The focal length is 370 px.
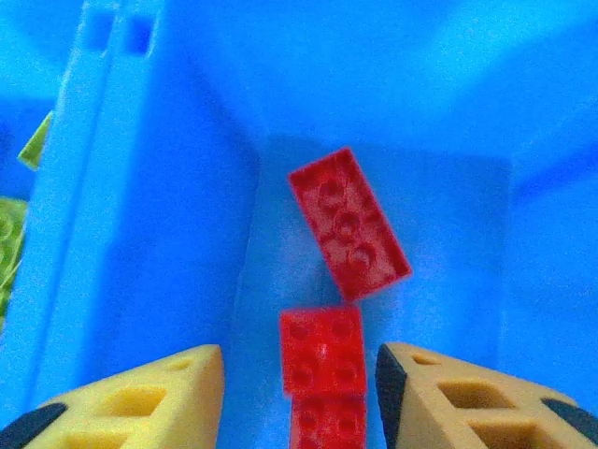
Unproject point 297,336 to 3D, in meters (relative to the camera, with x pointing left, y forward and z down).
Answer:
(-0.001, 0.141, 0.043)

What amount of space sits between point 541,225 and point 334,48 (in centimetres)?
10.6

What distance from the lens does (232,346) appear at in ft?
0.589

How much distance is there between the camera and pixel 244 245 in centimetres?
18.2

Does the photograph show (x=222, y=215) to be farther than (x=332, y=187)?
No

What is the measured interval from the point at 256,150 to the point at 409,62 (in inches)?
3.36

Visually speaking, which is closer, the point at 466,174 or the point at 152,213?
the point at 152,213

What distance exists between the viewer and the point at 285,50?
0.413 ft

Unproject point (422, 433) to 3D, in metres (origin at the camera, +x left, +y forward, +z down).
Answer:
(-0.022, 0.063, 0.036)

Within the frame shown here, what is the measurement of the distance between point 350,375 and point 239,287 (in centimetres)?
7.1

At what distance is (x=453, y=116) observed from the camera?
0.501 feet

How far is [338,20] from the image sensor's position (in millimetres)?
110

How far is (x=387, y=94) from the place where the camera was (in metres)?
0.143

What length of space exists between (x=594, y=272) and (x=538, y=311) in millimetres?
30

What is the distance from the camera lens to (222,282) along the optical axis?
160 millimetres

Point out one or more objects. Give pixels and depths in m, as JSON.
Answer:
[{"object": "small red lego", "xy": [322, 352], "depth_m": 0.139}, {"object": "tilted longer red lego", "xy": [348, 224], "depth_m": 0.167}]

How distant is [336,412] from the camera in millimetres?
150

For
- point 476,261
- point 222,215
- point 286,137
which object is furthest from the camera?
point 286,137
